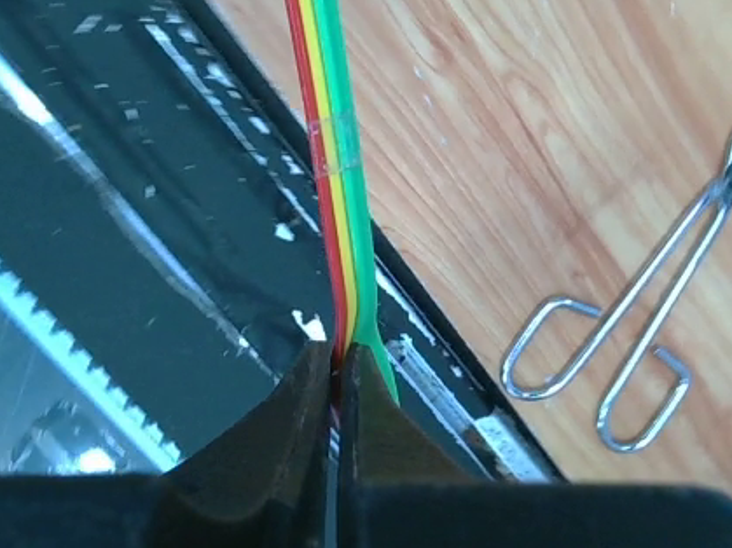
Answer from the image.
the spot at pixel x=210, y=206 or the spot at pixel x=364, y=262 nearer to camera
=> The spot at pixel x=364, y=262, by the look of it.
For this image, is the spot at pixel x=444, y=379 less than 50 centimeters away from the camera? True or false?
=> true
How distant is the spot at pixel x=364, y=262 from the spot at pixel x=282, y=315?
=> About 14.9 centimeters, straight-line.
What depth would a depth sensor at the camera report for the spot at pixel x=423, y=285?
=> Roughly 27.8 centimeters from the viewpoint.
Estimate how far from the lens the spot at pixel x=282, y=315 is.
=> 27.9 centimeters.
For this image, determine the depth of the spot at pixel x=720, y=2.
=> The depth is 25.2 centimeters.
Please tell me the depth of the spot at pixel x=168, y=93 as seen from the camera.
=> 25.5 centimeters, roughly.
